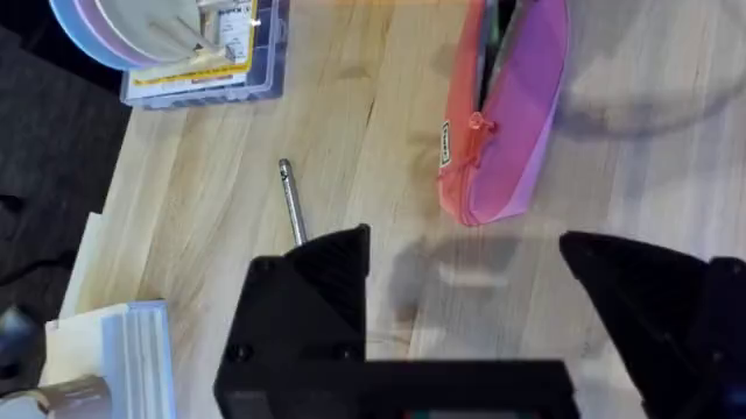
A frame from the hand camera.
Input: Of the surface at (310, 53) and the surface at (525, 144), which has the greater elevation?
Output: It's the surface at (525, 144).
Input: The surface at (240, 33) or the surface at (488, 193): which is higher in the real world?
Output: It's the surface at (488, 193).
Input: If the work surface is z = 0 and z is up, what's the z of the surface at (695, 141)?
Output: Its height is 0.0 cm.
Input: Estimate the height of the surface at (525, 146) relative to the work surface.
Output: Its height is 4.6 cm.
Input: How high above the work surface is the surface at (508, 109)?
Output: Its height is 7.6 cm.
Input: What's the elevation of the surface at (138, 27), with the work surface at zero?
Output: It's 11.2 cm up.
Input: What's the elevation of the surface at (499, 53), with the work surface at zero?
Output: It's 9.1 cm up.
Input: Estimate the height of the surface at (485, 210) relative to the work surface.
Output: It's 4.5 cm up.
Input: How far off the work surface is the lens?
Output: The camera is at 39.2 cm.
